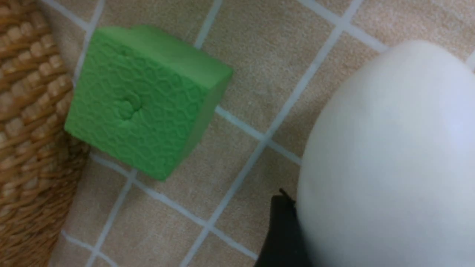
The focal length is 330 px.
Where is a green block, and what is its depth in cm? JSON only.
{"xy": [145, 100], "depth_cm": 10.4}
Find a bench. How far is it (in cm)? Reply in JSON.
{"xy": [260, 66], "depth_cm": 12.5}
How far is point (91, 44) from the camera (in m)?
0.101
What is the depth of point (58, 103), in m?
0.127
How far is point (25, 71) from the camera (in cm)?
11.5
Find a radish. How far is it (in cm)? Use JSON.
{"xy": [385, 155], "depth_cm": 7.9}
